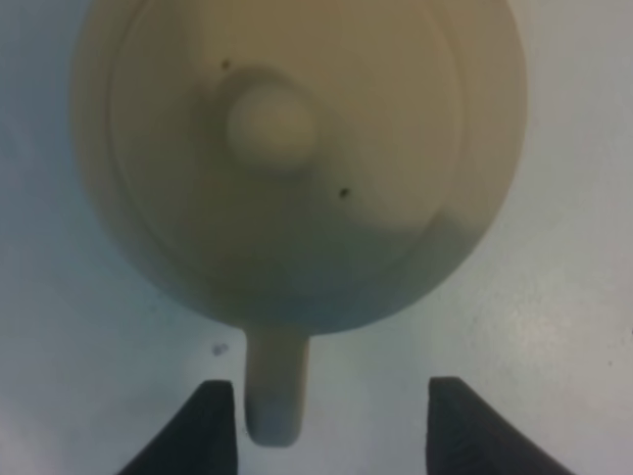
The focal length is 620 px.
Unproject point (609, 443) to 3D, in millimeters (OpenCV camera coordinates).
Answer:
(90, 63, 194)

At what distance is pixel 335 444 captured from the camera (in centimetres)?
19.5

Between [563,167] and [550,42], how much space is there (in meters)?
0.03

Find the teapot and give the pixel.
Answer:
(292, 146)

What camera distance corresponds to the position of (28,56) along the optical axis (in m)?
0.15

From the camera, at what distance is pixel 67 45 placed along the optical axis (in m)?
0.15

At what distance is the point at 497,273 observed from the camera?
18.0 cm

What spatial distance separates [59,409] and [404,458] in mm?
104

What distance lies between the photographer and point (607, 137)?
0.550ft

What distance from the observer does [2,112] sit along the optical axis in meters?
0.16

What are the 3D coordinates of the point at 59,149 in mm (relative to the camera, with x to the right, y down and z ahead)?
(-66, -23, 160)

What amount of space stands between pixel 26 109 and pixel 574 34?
14.0 cm

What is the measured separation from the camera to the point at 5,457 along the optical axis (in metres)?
0.18

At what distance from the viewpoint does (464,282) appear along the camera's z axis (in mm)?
181

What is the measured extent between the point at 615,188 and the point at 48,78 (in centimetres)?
15.1
